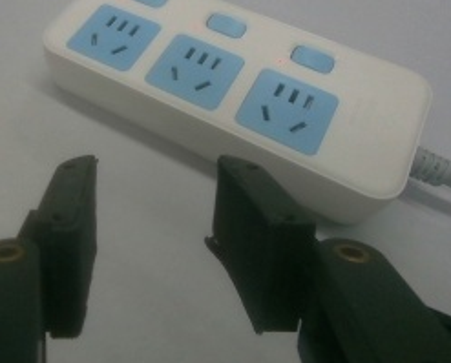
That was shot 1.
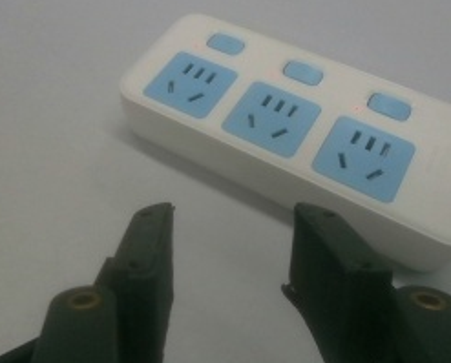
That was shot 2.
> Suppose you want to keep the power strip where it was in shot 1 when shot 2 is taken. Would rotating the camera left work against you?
yes
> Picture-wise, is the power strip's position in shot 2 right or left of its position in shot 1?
right
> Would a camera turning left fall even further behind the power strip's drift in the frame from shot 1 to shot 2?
yes
